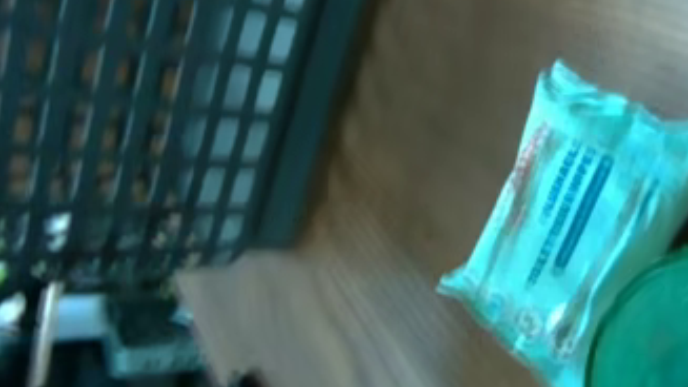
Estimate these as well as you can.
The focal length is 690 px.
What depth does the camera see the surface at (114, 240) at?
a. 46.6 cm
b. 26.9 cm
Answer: a
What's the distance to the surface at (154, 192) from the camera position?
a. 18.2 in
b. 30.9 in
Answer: a
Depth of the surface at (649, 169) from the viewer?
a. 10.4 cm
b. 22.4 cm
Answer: b
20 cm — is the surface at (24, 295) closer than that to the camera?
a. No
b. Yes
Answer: a
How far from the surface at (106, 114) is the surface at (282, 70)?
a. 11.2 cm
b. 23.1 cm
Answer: a
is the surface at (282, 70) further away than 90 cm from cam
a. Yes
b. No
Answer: b
